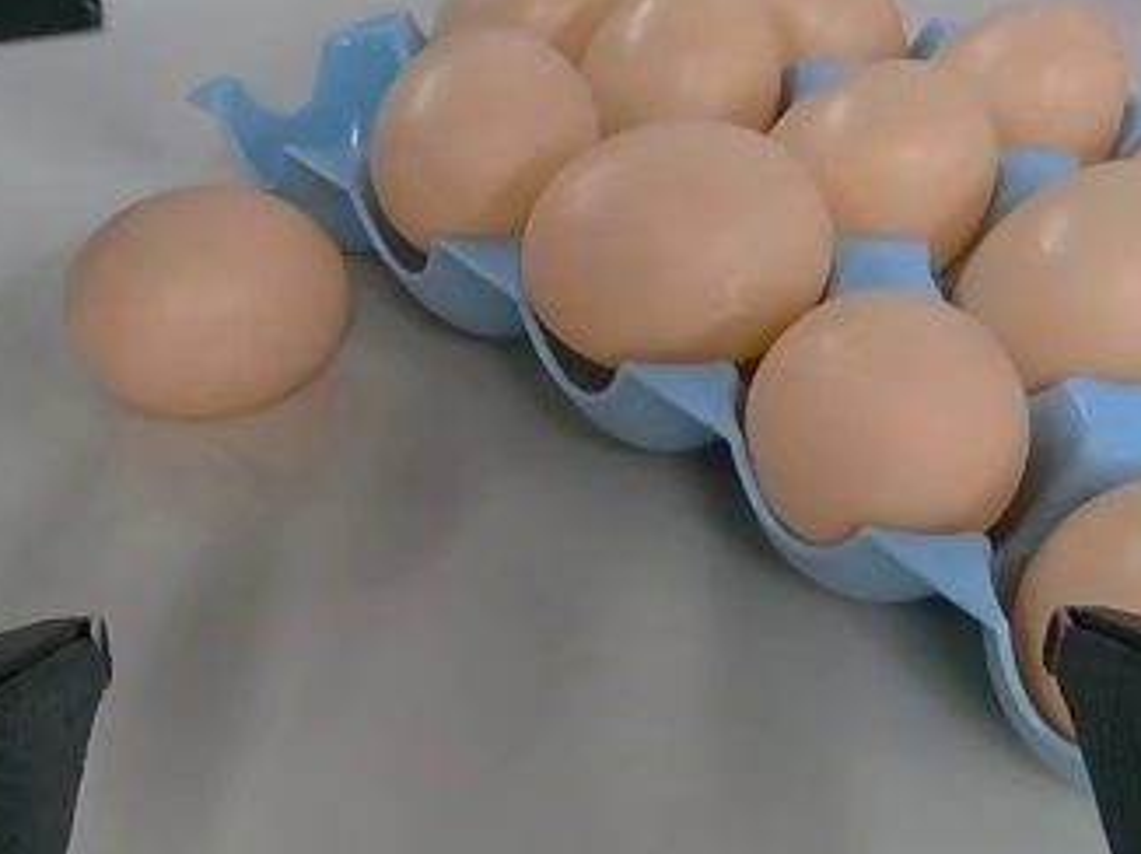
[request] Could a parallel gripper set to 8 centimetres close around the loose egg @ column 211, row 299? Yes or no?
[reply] Yes
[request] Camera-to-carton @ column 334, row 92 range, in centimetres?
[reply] 31
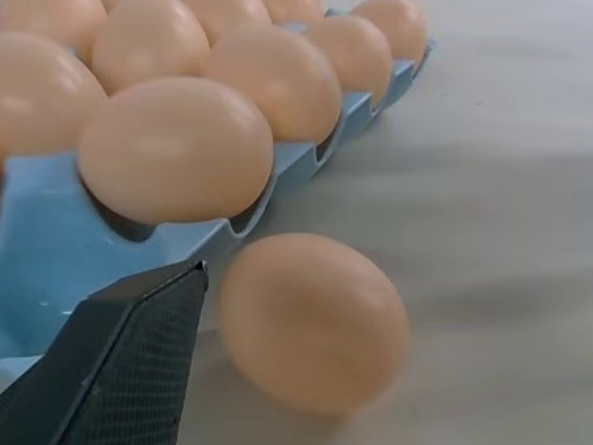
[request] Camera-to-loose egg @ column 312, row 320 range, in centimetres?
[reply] 14
